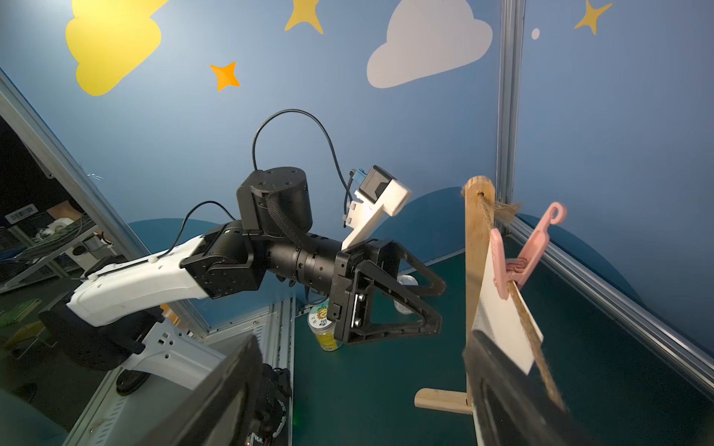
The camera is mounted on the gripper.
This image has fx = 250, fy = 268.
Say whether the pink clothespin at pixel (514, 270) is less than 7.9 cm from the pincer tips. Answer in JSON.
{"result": false}
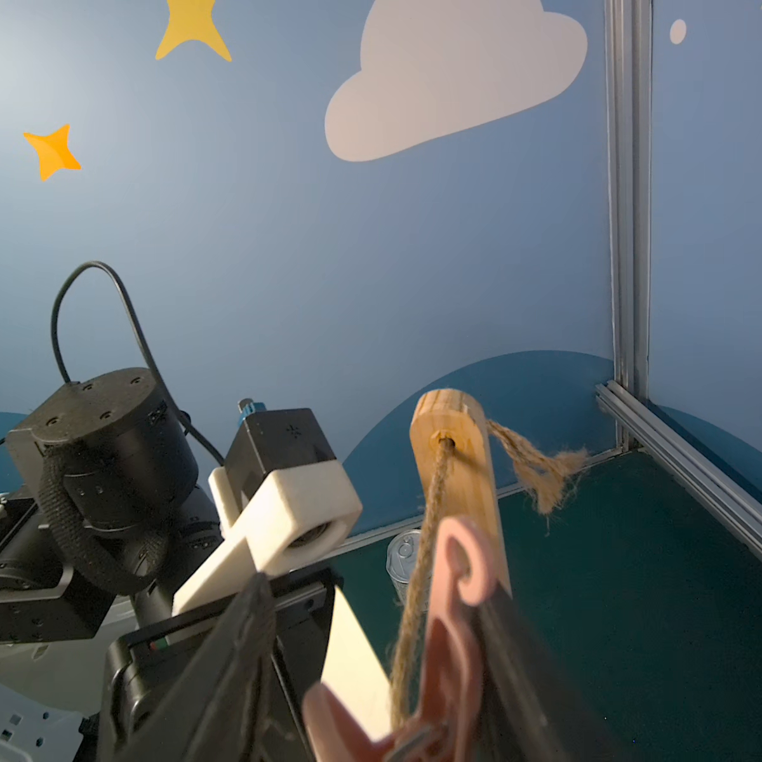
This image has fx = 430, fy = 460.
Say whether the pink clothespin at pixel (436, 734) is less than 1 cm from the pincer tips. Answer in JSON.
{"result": false}
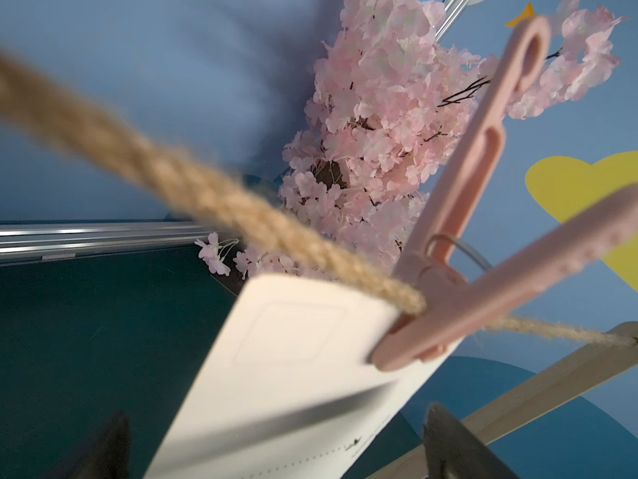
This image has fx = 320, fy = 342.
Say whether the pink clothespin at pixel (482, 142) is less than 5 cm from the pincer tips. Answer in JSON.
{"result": false}
